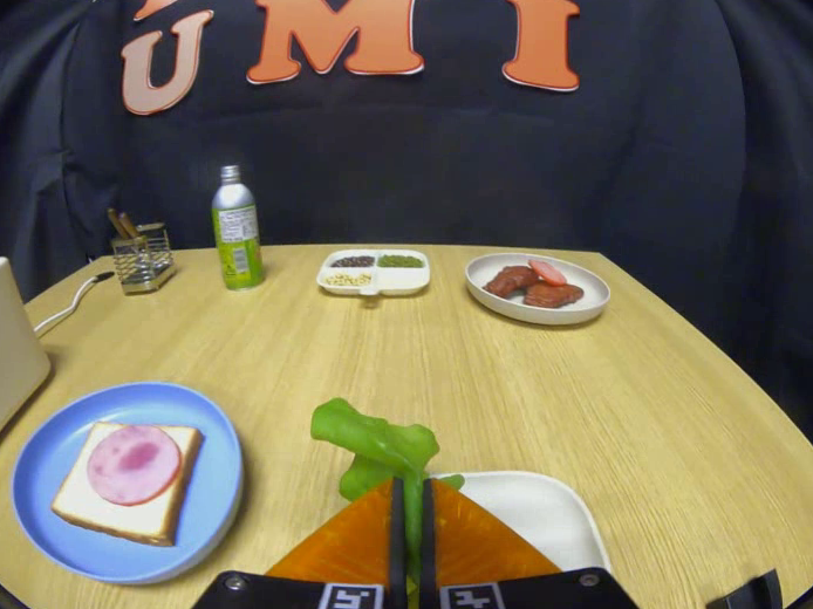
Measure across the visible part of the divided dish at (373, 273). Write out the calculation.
Actual span ≈ 16.9 cm
Edge pixels: (318, 272), (430, 272)
Apparent span = 430 - 318 = 112 px
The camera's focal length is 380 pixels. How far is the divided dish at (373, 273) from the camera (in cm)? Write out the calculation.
Depth = focal length · actual span / apparent span = 380 · 16.9 / 112 = 57.3 cm
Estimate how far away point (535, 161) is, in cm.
67.0
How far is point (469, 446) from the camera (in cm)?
26.8
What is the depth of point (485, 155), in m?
0.67
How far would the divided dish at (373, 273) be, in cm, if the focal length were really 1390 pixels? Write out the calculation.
Depth = focal length · actual span / apparent span = 1390 · 16.9 / 112 = 209.7 cm
